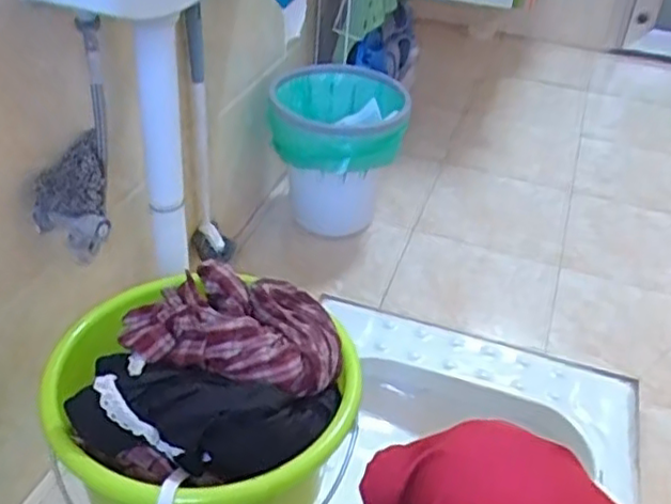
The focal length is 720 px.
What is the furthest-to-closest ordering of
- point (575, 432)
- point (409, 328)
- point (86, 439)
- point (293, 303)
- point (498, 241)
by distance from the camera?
1. point (498, 241)
2. point (409, 328)
3. point (575, 432)
4. point (293, 303)
5. point (86, 439)

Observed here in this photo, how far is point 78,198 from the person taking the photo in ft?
2.60

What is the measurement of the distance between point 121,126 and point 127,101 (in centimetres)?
3.9

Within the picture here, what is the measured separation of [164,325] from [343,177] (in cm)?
58.9

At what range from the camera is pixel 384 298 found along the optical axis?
1.28 m

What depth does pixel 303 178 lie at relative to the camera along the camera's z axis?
1.29m

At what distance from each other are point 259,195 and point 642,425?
787 mm

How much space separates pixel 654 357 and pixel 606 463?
0.885 feet

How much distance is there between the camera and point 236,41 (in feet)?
3.73

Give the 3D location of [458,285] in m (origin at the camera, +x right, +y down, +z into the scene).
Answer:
(0.227, 0.062, 1.318)

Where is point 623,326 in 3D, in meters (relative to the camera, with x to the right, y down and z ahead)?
(0.510, 0.132, 1.269)

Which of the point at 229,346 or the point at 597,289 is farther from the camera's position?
the point at 597,289

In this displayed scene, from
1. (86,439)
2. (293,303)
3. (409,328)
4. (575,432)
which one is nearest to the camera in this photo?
(86,439)

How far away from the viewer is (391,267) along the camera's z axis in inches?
51.69

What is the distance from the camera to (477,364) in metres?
1.19

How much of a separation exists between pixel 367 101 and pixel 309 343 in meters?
0.72

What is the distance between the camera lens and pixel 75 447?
2.102 ft

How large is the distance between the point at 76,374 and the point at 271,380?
0.631 feet

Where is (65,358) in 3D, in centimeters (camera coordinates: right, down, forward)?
(-26.5, 10.4, 70.2)

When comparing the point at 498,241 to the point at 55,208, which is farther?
the point at 498,241

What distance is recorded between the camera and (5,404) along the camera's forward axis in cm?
82.6

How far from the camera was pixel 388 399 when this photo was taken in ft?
3.82

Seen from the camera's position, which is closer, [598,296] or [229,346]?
[229,346]
